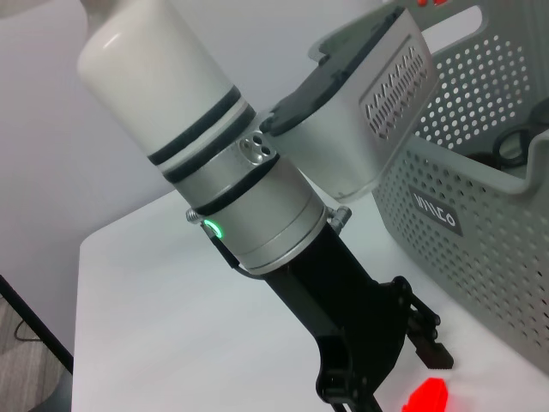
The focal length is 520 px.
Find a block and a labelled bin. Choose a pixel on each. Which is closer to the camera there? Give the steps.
Block: pixel (427, 396), depth: about 33.6 cm
Labelled bin: pixel (481, 172), depth: about 26.2 cm
Comparison: 26.2 < 33.6
Closer to the camera: labelled bin
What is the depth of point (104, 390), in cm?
49.0
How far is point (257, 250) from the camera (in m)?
0.265
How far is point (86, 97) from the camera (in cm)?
75.6
